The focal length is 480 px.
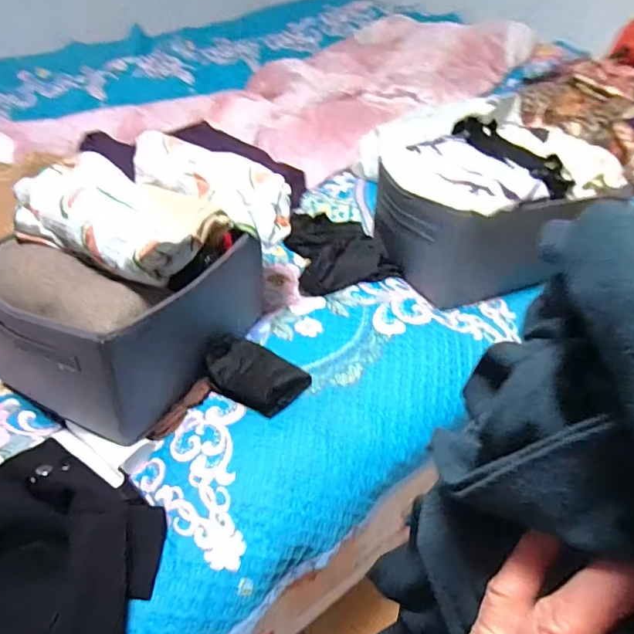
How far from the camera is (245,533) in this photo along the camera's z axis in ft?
1.786

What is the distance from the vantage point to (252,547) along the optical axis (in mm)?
538

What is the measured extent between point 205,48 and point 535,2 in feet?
3.910

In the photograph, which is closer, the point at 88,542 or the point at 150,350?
the point at 88,542

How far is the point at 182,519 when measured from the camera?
0.548 metres

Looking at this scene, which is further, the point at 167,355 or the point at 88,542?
the point at 167,355

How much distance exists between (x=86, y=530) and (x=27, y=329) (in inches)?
9.32

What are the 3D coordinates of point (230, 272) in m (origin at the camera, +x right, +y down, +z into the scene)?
(-0.128, -0.059, 0.708)

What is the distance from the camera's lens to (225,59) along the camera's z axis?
178.1 cm

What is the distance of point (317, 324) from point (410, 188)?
0.273 meters

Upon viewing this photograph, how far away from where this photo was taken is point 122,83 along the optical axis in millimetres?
1601

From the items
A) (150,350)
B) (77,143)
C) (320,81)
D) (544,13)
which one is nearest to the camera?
(150,350)

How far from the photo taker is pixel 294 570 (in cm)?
56.7

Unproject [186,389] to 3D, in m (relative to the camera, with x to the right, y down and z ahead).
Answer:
(-0.191, 0.108, 0.680)

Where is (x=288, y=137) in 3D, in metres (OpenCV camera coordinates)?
(-0.076, -0.439, 1.267)

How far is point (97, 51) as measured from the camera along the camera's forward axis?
168.2cm

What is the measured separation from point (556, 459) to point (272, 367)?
551 millimetres

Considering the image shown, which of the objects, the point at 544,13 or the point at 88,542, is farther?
the point at 544,13

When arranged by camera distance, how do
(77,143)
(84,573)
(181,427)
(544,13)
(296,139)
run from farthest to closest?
(544,13) > (296,139) > (77,143) > (181,427) > (84,573)

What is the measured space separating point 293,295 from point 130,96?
97.3 cm

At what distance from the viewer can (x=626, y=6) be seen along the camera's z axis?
174.0cm

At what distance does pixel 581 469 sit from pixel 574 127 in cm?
128.1

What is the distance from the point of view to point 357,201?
111.9 cm
